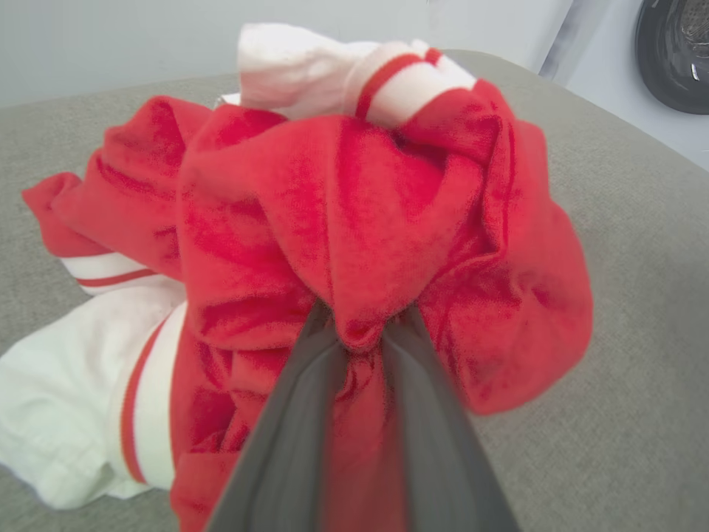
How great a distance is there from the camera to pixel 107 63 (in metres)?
0.437

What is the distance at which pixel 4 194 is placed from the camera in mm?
181

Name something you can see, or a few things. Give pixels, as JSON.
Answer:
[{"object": "cloth", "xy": [353, 222]}]

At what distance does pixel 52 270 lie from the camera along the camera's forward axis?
0.156 metres

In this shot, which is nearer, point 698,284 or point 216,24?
point 698,284

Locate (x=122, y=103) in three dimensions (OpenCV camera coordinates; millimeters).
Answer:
(-163, -114, 255)

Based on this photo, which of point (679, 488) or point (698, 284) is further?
point (698, 284)

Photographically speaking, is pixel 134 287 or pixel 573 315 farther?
pixel 134 287

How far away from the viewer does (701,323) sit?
20.7cm

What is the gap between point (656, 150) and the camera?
1.150 ft

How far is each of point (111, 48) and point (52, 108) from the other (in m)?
0.258

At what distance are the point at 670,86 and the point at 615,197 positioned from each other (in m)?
0.718

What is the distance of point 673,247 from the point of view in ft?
0.817

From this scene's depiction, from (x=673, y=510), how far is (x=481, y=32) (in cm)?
85.9

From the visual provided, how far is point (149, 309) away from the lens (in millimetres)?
132

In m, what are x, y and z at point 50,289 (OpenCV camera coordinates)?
(-0.123, 0.009, 0.151)

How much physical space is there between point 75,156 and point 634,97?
1.052 meters

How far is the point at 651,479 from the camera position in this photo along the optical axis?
14.6cm
